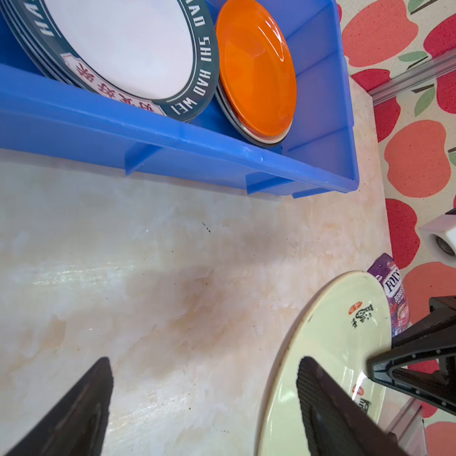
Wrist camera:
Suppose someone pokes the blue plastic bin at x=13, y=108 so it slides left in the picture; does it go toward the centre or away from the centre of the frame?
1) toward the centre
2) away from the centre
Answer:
2
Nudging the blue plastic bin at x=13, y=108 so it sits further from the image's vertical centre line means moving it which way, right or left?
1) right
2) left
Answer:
2
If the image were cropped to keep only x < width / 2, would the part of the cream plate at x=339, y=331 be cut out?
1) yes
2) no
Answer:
1
